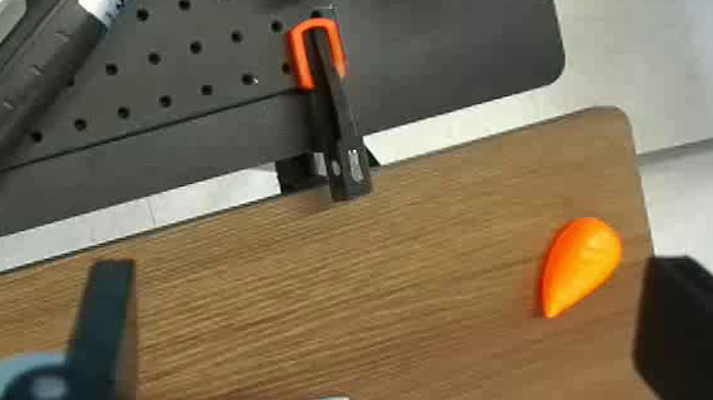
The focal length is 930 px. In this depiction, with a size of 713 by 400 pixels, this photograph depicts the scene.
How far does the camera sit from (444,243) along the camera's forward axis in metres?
0.615

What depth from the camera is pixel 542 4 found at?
0.626 meters

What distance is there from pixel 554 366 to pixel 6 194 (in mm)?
376

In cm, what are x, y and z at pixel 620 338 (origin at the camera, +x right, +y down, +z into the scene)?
(17.8, 9.5, 66.6)

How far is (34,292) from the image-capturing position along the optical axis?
522mm

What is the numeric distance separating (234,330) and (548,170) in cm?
23.5

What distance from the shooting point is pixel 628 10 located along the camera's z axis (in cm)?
149.2

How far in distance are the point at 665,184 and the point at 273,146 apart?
3.548 ft

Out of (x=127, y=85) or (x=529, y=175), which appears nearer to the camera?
(x=127, y=85)

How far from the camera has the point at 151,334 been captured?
0.550 meters

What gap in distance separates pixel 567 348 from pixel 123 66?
0.351 metres

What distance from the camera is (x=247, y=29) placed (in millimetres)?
547

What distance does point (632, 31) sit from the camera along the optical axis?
1496mm

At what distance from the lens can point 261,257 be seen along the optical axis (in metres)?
0.571

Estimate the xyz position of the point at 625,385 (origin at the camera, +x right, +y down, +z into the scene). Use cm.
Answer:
(18.2, 12.8, 67.1)

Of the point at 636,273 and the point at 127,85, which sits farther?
the point at 636,273

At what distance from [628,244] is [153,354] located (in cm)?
33.1

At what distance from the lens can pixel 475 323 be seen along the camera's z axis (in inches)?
24.70

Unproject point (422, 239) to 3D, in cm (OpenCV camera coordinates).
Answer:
(4.1, 2.5, 60.9)

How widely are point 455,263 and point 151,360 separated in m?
0.206
